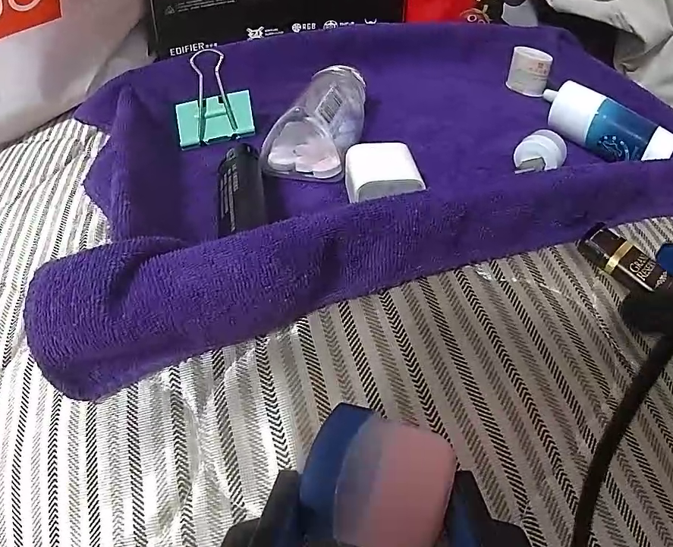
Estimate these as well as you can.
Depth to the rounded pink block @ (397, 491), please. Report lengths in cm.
10.0 centimetres
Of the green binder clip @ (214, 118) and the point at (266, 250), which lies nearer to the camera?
the point at (266, 250)
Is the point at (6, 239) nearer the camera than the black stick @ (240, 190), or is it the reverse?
the black stick @ (240, 190)
